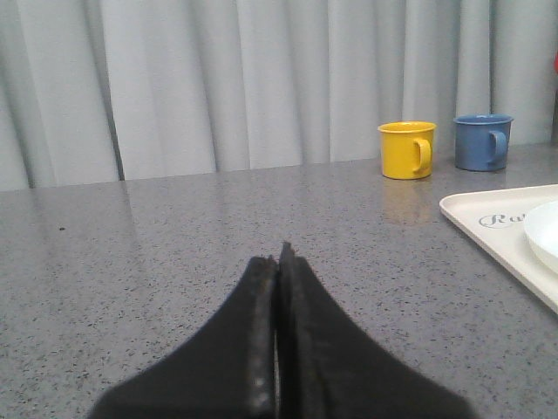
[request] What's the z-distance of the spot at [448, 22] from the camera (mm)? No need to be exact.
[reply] 665
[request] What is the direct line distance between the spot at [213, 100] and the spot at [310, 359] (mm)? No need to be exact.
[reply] 656
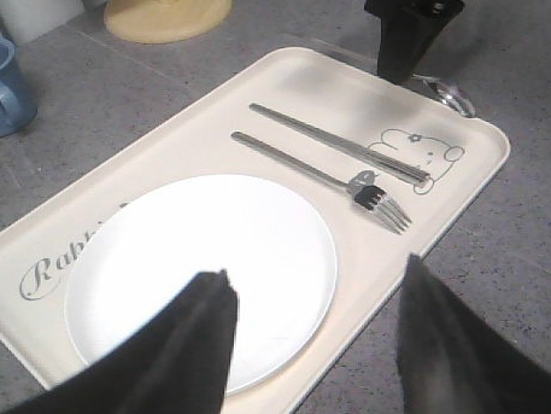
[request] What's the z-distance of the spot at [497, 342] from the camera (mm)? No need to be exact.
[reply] 88
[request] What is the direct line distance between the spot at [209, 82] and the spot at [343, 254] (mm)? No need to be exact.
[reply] 259
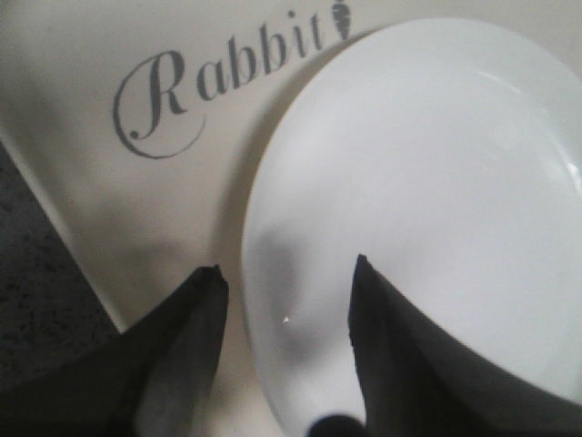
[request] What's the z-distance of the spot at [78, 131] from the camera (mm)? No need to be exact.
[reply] 138
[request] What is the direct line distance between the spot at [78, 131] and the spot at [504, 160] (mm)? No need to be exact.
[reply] 167
